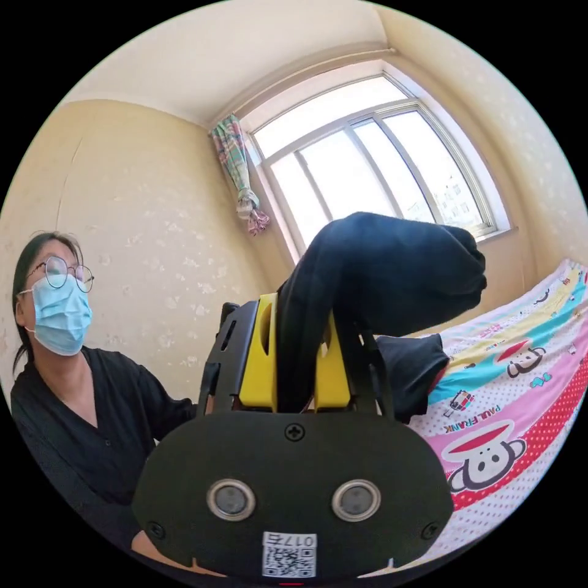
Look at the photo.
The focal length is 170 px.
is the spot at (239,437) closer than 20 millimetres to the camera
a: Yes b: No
b
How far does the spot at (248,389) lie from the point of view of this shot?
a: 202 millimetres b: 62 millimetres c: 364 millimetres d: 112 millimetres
b
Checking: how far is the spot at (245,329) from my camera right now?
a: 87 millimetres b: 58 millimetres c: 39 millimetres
a
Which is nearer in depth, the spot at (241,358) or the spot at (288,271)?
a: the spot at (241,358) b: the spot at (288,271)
a
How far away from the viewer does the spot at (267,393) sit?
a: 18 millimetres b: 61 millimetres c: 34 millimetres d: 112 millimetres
b
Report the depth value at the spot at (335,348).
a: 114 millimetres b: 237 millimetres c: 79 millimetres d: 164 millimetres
c
